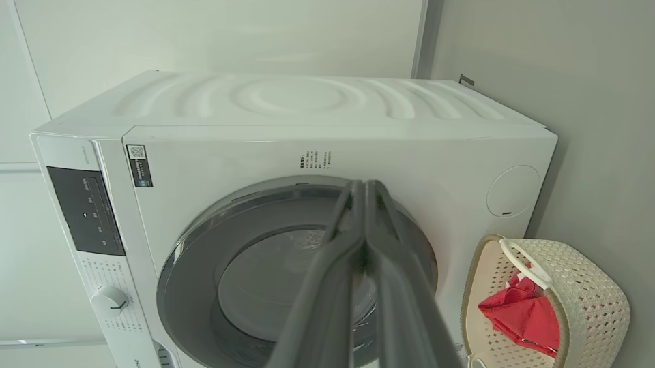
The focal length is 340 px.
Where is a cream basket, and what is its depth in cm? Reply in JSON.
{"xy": [588, 317], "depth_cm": 42.7}
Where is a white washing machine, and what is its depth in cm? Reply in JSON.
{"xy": [298, 112], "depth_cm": 56.6}
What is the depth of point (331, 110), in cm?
59.2
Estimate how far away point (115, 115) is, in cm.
50.2
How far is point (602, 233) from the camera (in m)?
0.507
